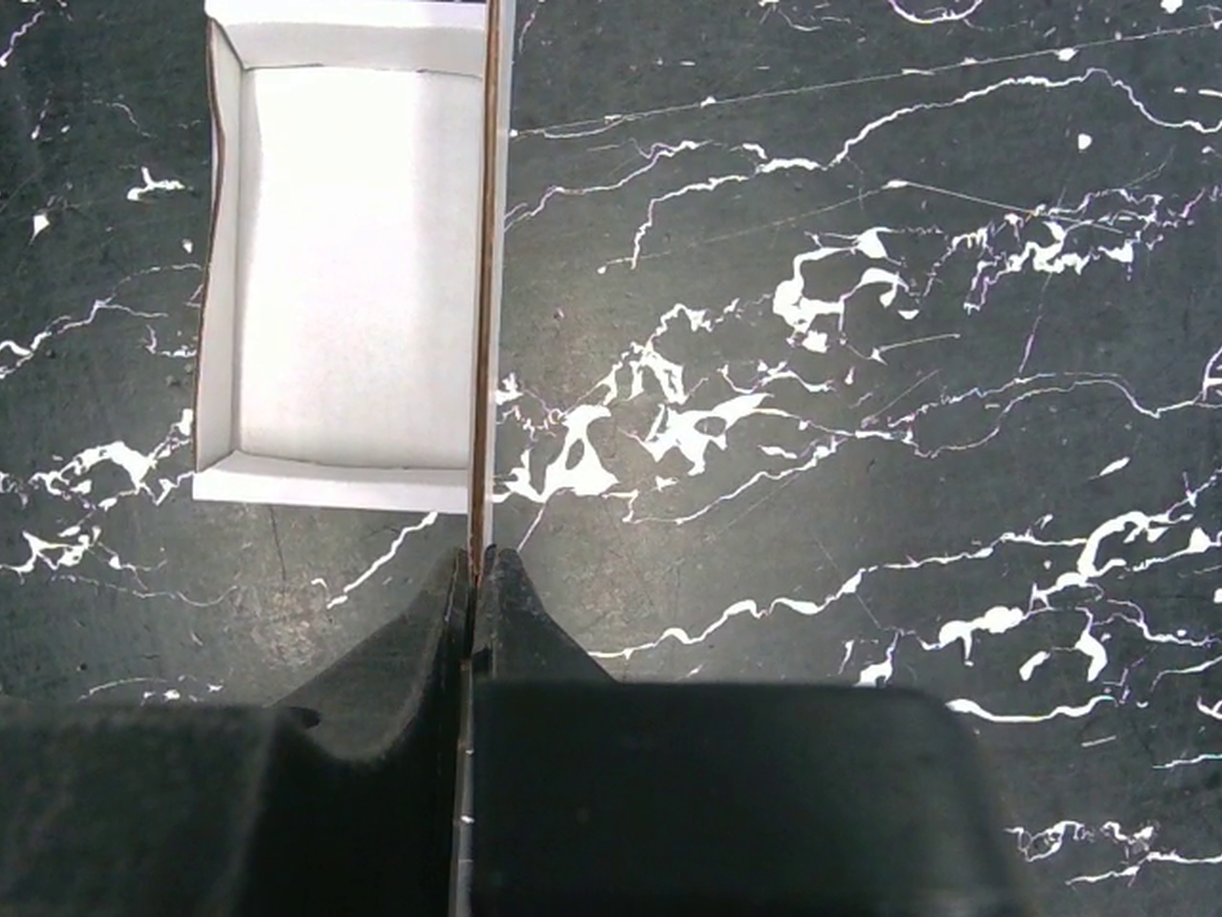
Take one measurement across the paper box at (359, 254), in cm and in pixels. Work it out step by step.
Real size ≈ 7.5 cm
Edges: (213, 250), (476, 258)
Size in the image = √((476 − 213)² + (258 − 250)²) = 263 px
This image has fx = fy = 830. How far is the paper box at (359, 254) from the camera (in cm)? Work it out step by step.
Distance from the camera = focal length × real size / size in the image = 830 × 7.5 / 263 = 23.7 cm
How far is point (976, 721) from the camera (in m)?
0.27
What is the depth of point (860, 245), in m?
0.25
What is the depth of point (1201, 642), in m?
0.27
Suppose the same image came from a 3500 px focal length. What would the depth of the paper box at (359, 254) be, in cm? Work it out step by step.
Distance from the camera = focal length × real size / size in the image = 3500 × 7.5 / 263 = 99.8 cm
